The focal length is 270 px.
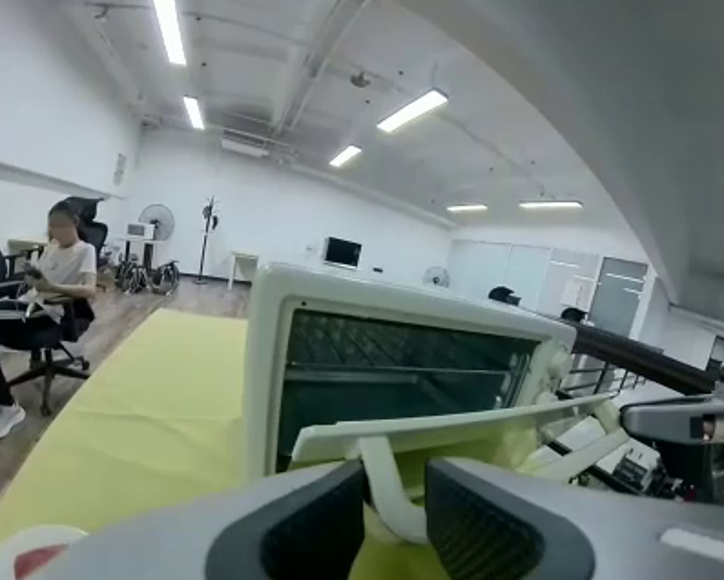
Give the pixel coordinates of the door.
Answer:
[434, 422]

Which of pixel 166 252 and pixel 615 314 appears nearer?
pixel 615 314

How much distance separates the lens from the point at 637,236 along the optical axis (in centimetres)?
220.8

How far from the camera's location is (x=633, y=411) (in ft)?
0.531

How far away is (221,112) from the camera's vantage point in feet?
15.423

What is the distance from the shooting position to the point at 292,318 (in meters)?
0.204

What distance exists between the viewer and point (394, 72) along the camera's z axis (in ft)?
10.711

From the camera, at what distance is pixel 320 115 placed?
4.716 meters

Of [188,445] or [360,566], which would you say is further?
[188,445]

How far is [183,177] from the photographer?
4.942m

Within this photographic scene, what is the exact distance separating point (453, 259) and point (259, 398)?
22.653ft

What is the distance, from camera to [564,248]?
466.1cm

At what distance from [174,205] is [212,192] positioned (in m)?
0.788

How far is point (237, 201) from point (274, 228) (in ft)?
3.059

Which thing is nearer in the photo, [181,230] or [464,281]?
[181,230]

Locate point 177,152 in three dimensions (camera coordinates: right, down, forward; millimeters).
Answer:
(-3648, -2777, 4820)

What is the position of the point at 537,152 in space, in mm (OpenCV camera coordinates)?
(2765, -2349, 3797)

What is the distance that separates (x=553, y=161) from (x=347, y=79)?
11.377 ft
